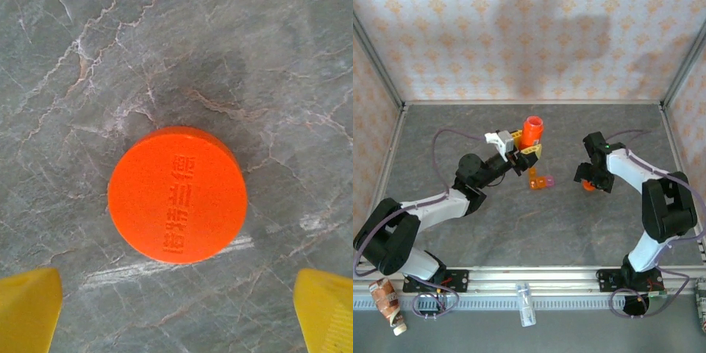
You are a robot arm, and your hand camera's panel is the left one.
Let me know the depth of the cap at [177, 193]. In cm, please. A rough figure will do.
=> around 10 cm
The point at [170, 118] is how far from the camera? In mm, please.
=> around 112 mm
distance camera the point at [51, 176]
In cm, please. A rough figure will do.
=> around 12 cm
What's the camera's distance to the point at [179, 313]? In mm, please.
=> around 140 mm
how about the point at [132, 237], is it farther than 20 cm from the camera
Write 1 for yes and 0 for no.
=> 0
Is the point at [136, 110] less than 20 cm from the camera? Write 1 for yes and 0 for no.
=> 1
